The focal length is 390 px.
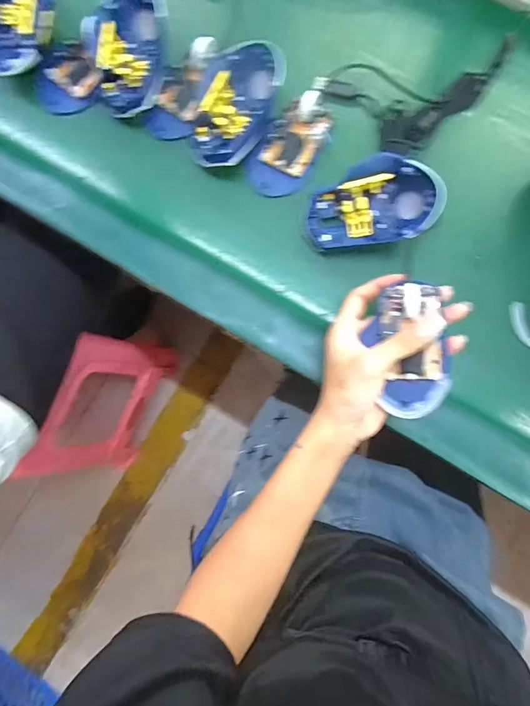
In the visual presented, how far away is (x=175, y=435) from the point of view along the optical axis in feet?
3.642

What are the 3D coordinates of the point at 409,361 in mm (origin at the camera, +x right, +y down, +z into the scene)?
(121, 7, 330)

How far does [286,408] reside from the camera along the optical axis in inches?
20.79

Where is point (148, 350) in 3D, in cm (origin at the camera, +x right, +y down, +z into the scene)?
(-32.9, -0.6, 110.5)

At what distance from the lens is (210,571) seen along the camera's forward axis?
1.110 feet

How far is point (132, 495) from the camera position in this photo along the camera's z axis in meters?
1.092

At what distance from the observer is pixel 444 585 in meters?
0.407

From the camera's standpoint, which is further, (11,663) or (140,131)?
(11,663)

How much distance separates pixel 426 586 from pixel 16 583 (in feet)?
4.041

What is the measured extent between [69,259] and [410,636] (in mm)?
616

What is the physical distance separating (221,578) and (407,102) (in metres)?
0.474

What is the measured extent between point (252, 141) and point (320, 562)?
433mm

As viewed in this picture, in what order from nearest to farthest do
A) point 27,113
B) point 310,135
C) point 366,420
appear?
point 366,420, point 310,135, point 27,113

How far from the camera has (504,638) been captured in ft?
1.243

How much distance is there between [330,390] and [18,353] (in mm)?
457

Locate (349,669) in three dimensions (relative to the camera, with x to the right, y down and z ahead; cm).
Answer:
(6.7, 25.2, 31.2)

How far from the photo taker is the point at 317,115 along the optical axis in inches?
15.62

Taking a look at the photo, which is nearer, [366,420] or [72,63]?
[366,420]

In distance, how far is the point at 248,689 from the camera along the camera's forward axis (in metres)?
0.303

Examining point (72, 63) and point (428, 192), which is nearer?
point (428, 192)

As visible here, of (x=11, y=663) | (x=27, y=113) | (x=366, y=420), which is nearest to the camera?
(x=366, y=420)

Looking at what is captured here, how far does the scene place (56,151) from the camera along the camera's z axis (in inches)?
16.86

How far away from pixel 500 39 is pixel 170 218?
391 millimetres
